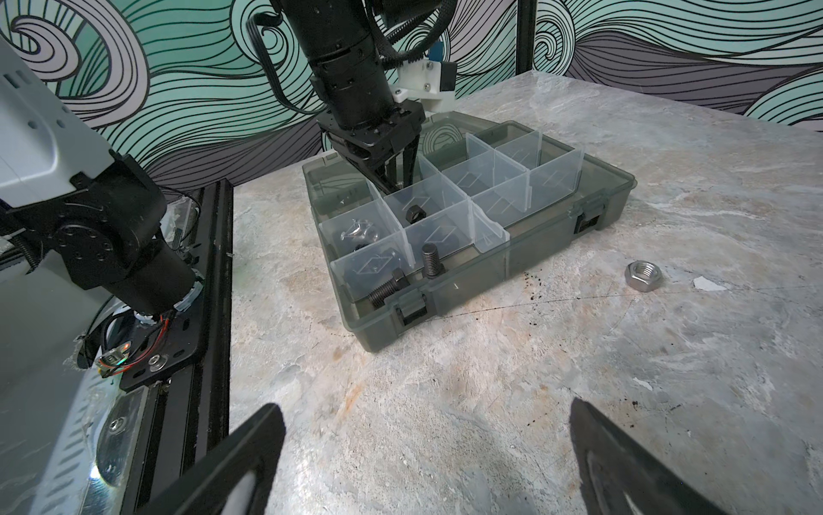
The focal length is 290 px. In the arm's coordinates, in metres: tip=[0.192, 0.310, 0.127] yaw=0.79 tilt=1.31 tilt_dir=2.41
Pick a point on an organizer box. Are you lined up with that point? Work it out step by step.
Organizer box: at (489, 275)
Where the gripper would land, going straight down: (450, 500)
Offset right in the picture ≈ 0.049 m
Offset up in the picture ≈ 0.146 m
Picture right, in the arm's axes = (cos(yaw), sin(yaw)) = (cos(0.79), sin(0.79)) = (0.704, 0.710)
Picture up, in the arm's axes = (-sin(yaw), cos(yaw)) = (-0.710, 0.704)
Move = offset right × picture right + offset up × picture up = 0.049 × (0.704, 0.710) + 0.146 × (-0.710, 0.704) = (-0.069, 0.138) m
Goal = tip + move = (0.192, 0.310) + (-0.069, 0.138) = (0.123, 0.448) m
Distance to move = √((-0.069)² + 0.138²) = 0.154 m
Lined up (within 0.02 m)? 0.154 ≥ 0.02, so no
